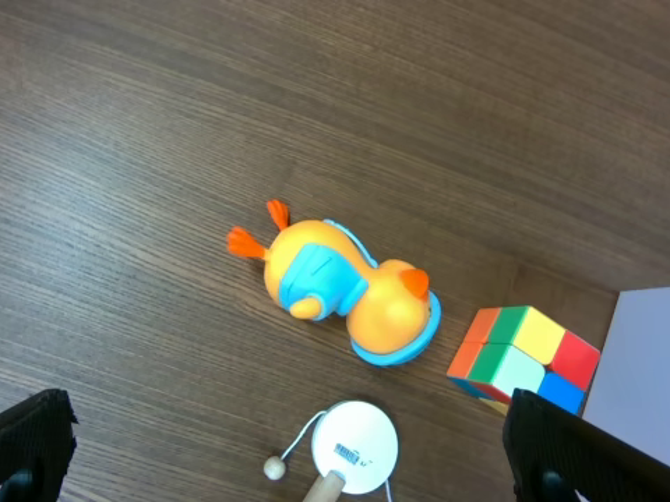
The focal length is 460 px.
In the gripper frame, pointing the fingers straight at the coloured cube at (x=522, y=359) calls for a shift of 12.3 cm to the right and 8.3 cm down.
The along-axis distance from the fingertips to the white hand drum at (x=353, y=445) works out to 11.0 cm.
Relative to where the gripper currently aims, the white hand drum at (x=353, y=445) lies 3.6 cm to the right and 13.8 cm down.
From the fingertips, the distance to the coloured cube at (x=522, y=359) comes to 18.9 cm.
